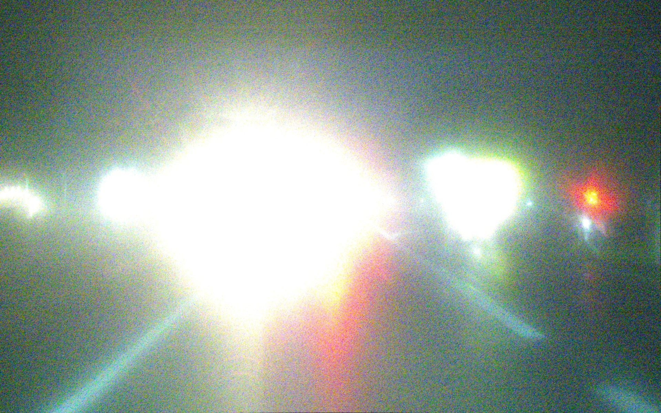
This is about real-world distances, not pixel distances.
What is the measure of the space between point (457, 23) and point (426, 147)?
4091cm

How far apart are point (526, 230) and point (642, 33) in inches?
1027

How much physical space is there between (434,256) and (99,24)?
32399 millimetres

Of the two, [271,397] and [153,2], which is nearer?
[271,397]

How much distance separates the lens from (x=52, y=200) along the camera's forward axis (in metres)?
43.6

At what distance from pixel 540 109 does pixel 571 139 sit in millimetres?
2077

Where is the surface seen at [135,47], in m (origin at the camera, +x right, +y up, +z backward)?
(-5.48, 4.36, -33.42)

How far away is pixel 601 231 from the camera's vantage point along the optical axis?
40.4 meters

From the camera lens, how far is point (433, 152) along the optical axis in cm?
6645

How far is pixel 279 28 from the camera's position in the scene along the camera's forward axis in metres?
26.8

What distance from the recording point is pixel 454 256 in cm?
5280

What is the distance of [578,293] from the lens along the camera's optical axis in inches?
2245

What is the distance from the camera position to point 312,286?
24.4 m

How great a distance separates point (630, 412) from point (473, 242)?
1759 inches

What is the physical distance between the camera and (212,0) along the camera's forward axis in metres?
24.6

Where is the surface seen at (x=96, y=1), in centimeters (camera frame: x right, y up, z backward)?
(-499, 430, -2539)

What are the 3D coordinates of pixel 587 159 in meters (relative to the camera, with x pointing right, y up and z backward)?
(12.50, 2.06, -56.93)

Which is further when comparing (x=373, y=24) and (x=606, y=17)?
(x=373, y=24)

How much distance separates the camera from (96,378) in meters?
8.83

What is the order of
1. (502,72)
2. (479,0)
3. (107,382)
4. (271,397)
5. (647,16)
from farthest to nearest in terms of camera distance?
(502,72), (647,16), (479,0), (107,382), (271,397)

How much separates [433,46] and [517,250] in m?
27.9

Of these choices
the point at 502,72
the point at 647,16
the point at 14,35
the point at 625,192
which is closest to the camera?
the point at 647,16

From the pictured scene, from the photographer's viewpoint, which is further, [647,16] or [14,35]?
[14,35]
